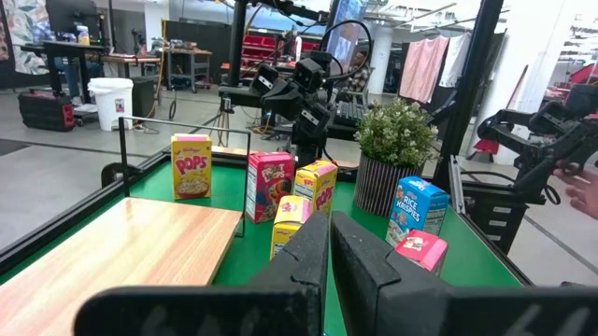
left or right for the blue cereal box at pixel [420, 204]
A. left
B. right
B

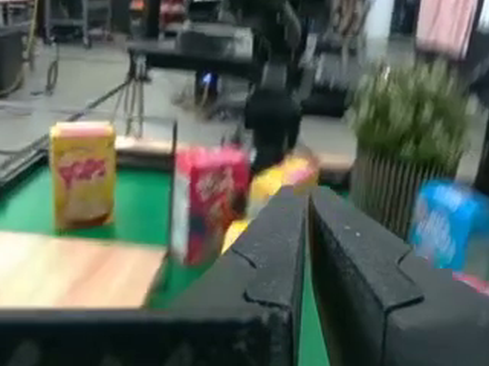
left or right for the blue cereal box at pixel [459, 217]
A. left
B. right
B

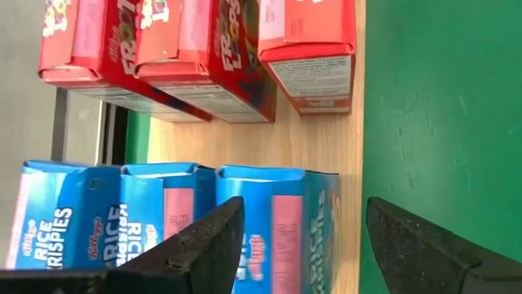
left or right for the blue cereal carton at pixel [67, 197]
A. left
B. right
A

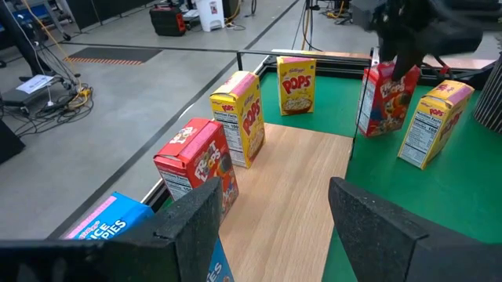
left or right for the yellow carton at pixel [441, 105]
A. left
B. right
B

